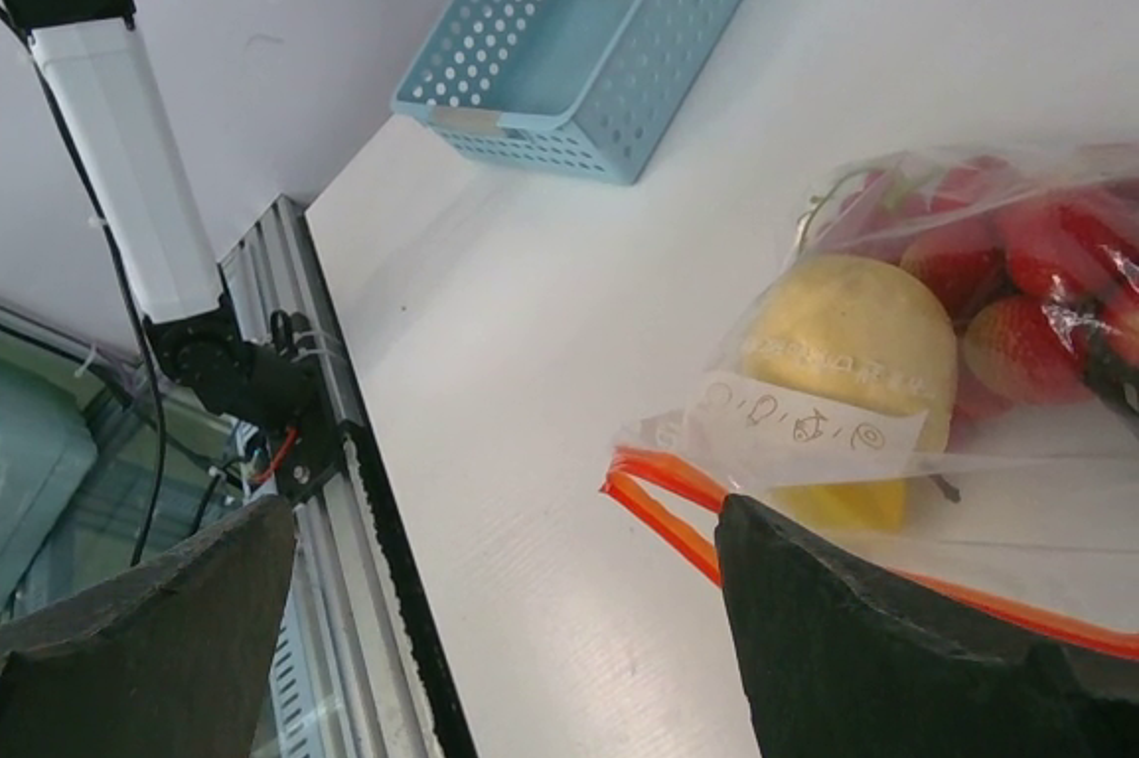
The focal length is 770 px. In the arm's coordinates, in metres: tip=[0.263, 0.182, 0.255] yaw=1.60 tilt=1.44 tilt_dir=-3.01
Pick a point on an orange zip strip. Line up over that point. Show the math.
Orange zip strip: at (662, 470)
Spot straight below the gripper: (874, 687)
Gap right in the picture ≈ -0.011 m
Gap up in the picture ≈ 0.046 m
Picture right, in the arm's axes = (cos(yaw), sin(yaw)) = (cos(1.60), sin(1.60)) = (-0.029, 1.000)
Picture up, in the arm's axes = (-sin(yaw), cos(yaw)) = (-1.000, -0.029)
Move = gap right × picture right + gap up × picture up = -0.011 × (-0.029, 1.000) + 0.046 × (-1.000, -0.029) = (-0.046, -0.012) m
Goal = tip + move = (0.263, 0.182) + (-0.046, -0.012) = (0.217, 0.170) m
Distance to move = √((-0.046)² + (-0.012)²) = 0.048 m
Lined up already (within 0.02 m)? 0.048 ≥ 0.02, so no
